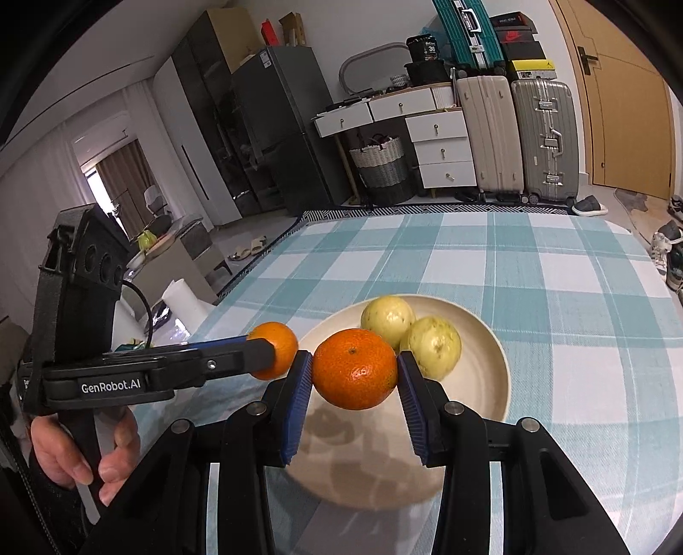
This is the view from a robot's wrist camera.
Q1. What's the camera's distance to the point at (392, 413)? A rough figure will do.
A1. 203 mm.

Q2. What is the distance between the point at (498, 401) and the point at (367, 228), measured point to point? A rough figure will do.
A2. 412 mm.

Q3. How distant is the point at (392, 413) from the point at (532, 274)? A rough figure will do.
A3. 235 mm.

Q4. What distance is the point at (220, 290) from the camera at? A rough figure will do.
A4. 1636 mm.

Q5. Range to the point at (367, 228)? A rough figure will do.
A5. 506 mm.

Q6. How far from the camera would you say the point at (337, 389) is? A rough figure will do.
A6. 111 mm.

